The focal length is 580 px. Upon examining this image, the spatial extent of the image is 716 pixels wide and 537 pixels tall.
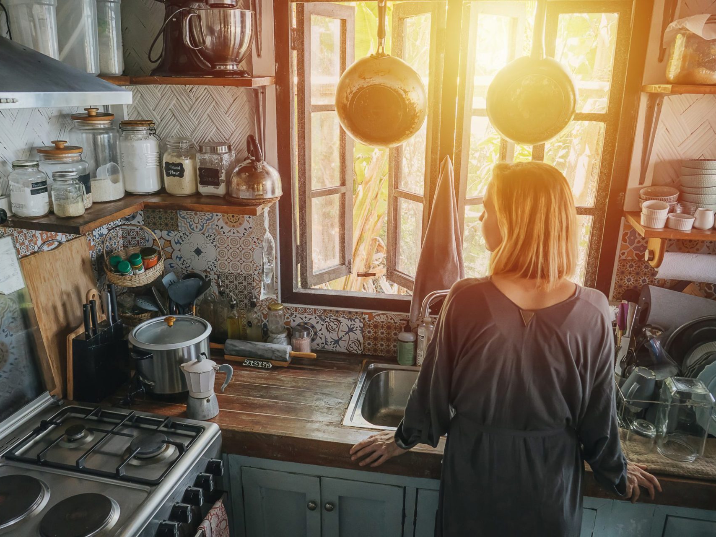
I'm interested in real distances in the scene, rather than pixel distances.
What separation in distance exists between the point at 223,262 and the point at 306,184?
18.0 inches

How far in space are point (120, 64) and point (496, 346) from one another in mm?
1532

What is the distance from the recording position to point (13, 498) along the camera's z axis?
1441mm

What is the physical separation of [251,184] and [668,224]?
4.42 feet

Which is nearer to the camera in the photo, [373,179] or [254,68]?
[254,68]

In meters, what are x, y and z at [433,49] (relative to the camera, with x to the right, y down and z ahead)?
(0.26, -0.75, 1.97)

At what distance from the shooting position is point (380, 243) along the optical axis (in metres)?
3.76

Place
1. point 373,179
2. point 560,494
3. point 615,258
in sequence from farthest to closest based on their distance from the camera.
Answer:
point 373,179 → point 615,258 → point 560,494

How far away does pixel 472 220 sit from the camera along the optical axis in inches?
96.2

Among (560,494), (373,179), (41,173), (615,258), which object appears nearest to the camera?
(560,494)

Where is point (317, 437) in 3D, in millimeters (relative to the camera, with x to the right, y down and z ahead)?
(-123, 512, 1743)

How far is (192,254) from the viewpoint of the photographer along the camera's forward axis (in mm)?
2305

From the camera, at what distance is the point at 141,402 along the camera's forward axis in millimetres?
1961

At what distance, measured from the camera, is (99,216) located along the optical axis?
1773 millimetres

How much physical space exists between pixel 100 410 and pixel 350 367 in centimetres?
87

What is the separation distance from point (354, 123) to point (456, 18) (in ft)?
1.66

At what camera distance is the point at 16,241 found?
5.86 ft

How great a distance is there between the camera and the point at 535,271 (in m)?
1.32

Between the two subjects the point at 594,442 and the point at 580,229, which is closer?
the point at 594,442

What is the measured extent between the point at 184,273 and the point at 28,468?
934mm

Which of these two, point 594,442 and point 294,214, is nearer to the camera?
point 594,442

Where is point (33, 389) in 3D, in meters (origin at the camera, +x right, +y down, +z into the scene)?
(-1.04, 0.39, 1.85)

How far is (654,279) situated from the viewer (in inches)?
80.7
